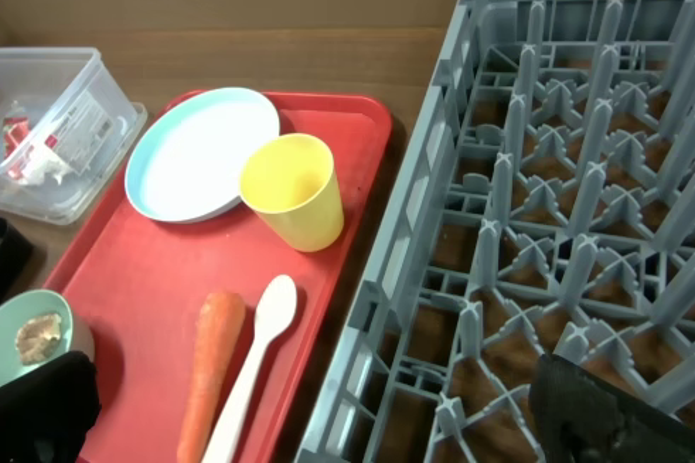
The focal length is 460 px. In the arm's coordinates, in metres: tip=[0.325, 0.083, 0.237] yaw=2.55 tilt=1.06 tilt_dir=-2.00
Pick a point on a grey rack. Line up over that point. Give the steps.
Grey rack: at (600, 166)
Spot straight below the gripper: below the image
Gap right in the image ≈ 0.132 m
Gap up in the image ≈ 0.149 m
Image right, in the arm's axes = (cos(yaw), sin(yaw)) = (cos(2.55), sin(2.55)) = (-0.830, 0.558)
Image up, in the arm's axes = (-sin(yaw), cos(yaw)) = (-0.558, -0.830)
Move = gap right * image right + gap up * image up = 0.132 * (-0.830, 0.558) + 0.149 * (-0.558, -0.830) = (-0.193, -0.050) m
Goal = tip + move = (0.325, 0.083) + (-0.193, -0.050) = (0.132, 0.033) m
Length of the move = sqrt((-0.193)^2 + (-0.050)^2) = 0.199 m
Lined up already (within 0.02 m)? 0.199 >= 0.02, so no
